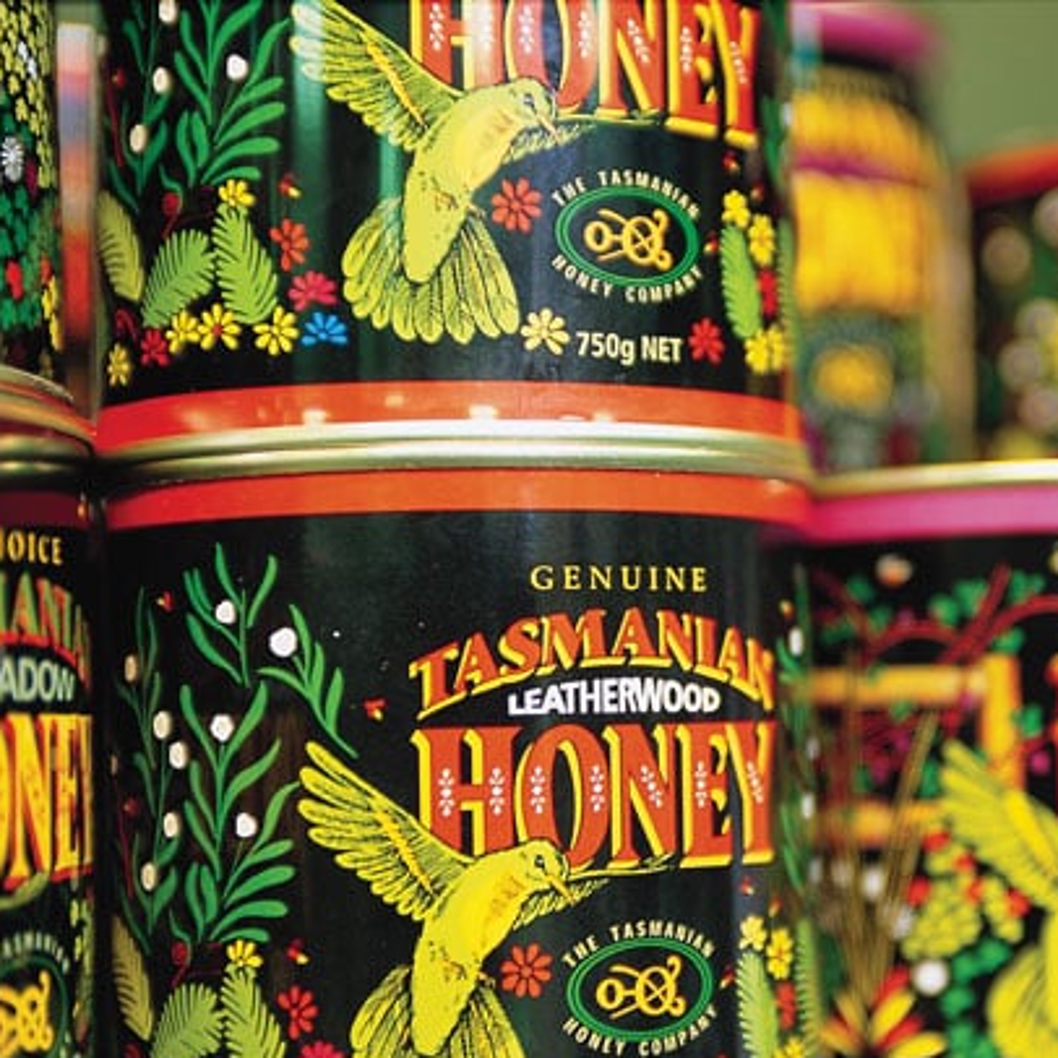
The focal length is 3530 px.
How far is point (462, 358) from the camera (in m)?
0.436
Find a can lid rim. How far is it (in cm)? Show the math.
Position in the image: (459, 452)
Edge pixels: (100, 462), (803, 446)
Span in pixels = sqrt((803 - 100)^2 + (462 - 446)^2) = 703 px
Physical span: about 8.7 cm
Distance = focal length * physical span / span in pixels = 3530 * 8.7 / 703 = 43.7 cm
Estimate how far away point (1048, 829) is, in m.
0.481
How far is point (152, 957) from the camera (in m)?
0.445
